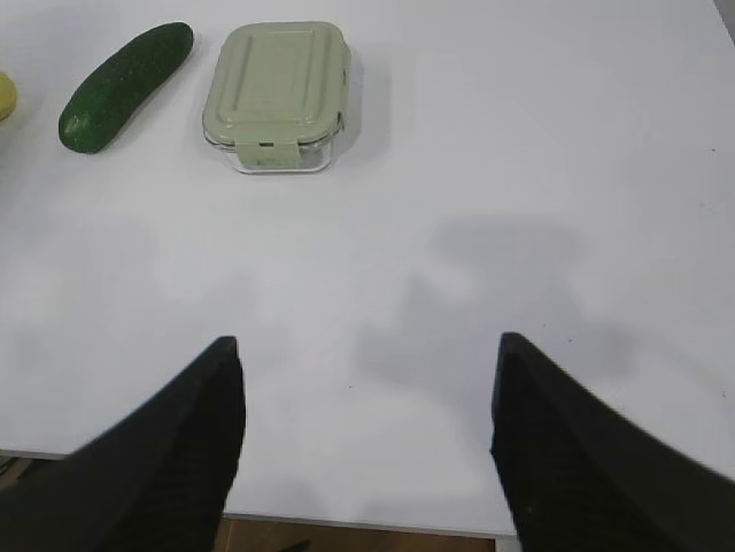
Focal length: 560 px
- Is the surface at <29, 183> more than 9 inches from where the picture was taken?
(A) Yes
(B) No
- (A)
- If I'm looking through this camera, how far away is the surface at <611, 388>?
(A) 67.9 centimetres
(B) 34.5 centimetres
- (B)
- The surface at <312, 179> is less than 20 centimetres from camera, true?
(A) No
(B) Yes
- (A)
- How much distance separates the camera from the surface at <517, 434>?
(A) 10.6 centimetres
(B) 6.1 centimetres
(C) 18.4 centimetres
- (A)
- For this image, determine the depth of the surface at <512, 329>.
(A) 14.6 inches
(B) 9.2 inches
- (A)
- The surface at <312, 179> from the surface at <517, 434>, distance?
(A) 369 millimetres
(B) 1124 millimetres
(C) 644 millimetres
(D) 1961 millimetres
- (A)
